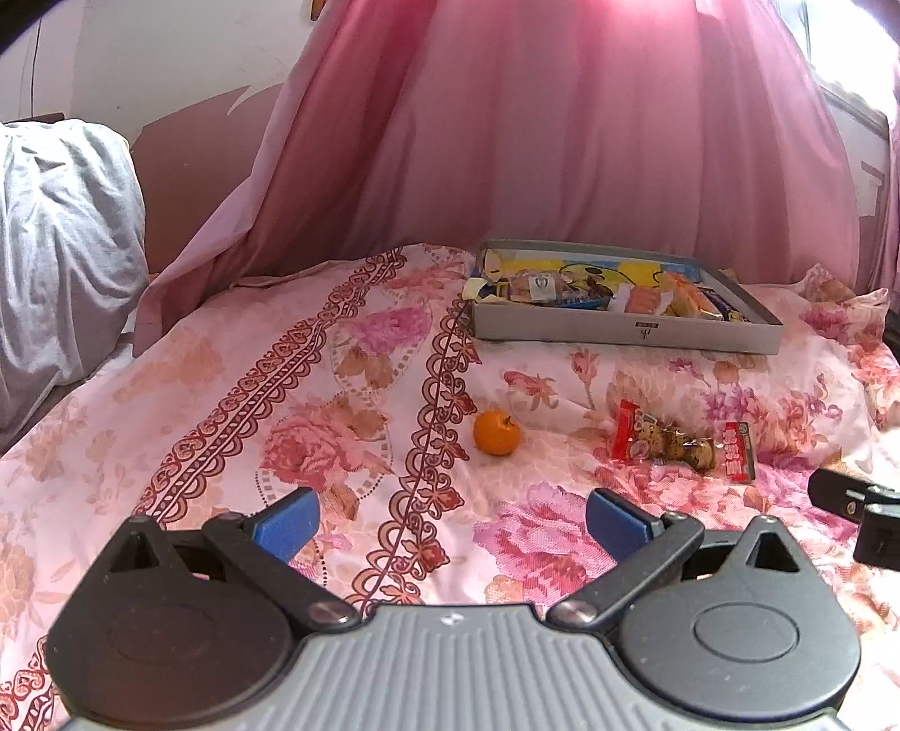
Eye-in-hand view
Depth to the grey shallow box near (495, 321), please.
39.4 centimetres.
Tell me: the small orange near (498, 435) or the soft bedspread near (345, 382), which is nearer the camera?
The small orange.
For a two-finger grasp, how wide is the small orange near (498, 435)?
3.8 centimetres.
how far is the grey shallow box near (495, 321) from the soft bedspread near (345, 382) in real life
15.4 centimetres.
